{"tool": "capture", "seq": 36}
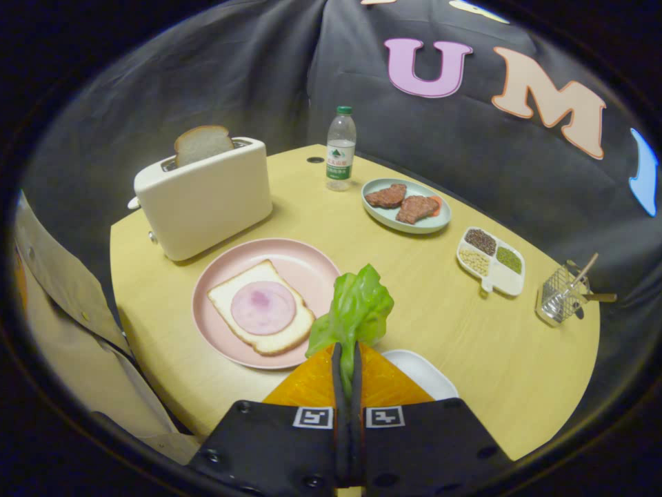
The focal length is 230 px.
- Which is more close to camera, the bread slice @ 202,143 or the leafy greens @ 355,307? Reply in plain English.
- The leafy greens is nearer the lens.
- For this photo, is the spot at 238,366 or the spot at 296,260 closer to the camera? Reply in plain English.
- It's the spot at 238,366.
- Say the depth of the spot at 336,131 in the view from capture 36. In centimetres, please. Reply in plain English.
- 41.0 cm from the camera.
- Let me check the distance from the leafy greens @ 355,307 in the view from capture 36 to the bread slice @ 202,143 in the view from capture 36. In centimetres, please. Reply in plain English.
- They're about 33.1 cm apart.
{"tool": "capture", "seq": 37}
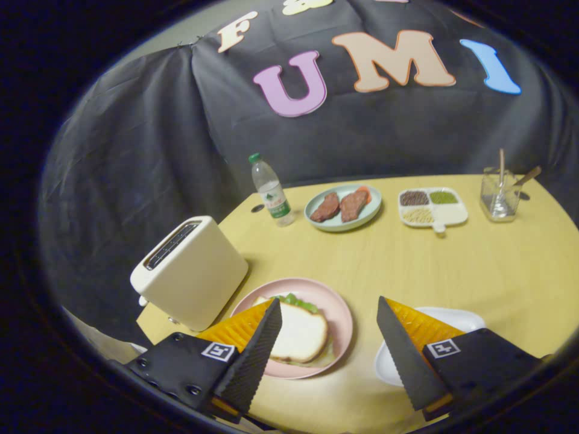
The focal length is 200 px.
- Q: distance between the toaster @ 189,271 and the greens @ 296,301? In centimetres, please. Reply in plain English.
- About 19.6 cm, straight-line.
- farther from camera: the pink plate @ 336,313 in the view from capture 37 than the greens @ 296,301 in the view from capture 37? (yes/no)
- no
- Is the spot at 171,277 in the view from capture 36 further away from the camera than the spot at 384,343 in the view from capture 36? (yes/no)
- yes
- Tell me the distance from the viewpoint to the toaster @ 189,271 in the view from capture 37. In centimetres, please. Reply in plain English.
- The toaster @ 189,271 in the view from capture 37 sits about 30.4 cm away.
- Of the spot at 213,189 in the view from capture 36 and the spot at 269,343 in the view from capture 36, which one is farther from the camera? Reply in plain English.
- It would be the spot at 213,189 in the view from capture 36.
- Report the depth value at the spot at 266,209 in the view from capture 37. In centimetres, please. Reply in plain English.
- I'd say 70.1 cm.
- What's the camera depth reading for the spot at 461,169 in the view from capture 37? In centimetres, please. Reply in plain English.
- 45.2 cm from the camera.
